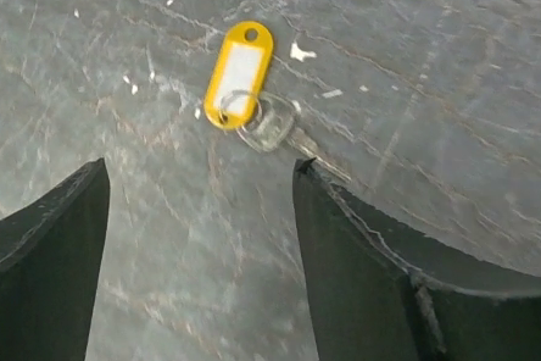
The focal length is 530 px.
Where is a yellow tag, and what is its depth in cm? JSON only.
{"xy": [245, 53], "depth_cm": 23.0}
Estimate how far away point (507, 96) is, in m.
0.21
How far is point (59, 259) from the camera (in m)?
0.10
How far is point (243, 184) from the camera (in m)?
0.23
